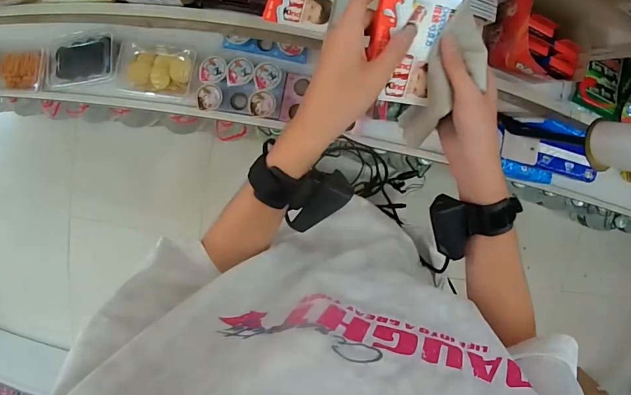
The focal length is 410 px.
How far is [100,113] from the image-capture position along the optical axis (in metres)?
1.419

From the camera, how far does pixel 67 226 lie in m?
1.515

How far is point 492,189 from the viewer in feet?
1.247

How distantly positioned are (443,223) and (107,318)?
32.3 cm

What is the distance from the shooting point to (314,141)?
13.70 inches

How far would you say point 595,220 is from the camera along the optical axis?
4.717 ft

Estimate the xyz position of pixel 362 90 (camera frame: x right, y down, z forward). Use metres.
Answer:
(0.040, -0.092, 0.338)

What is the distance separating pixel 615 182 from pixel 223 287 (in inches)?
54.77

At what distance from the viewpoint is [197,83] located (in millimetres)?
901

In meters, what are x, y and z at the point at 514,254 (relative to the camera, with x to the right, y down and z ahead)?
(0.218, 0.060, 0.403)

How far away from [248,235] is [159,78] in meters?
0.699

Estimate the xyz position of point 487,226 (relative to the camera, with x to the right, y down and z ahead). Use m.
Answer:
(0.178, 0.028, 0.391)

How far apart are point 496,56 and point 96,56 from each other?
951 mm

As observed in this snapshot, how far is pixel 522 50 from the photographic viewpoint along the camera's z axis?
0.528m

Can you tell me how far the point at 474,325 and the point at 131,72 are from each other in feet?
3.098

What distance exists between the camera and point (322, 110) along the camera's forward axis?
0.341 m

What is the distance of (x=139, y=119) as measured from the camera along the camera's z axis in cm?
122.7
